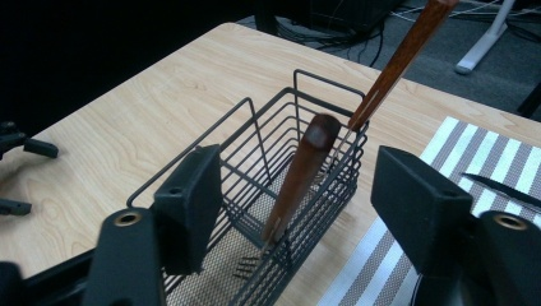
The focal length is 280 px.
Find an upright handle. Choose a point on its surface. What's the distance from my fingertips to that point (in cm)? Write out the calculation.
Where the fingertips would meet: pixel (291, 168), depth ≈ 11.2 cm
Upright handle: pixel (300, 172), depth ≈ 9.8 cm
Ahead = object depth - fingertip depth = 9.8 - 11.2 = -1.4 cm
Right of the fingertips ≈ 0.2 cm
Down from the fingertips ≈ 0.1 cm
Total distance = sqrt(ahead^2 + right^2 + down^2) = sqrt((-1.4)^2 + 0.2^2 + 0.1^2) = 1.4 cm
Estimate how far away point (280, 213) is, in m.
0.127
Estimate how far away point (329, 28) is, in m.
1.645
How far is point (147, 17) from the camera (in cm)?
106.0
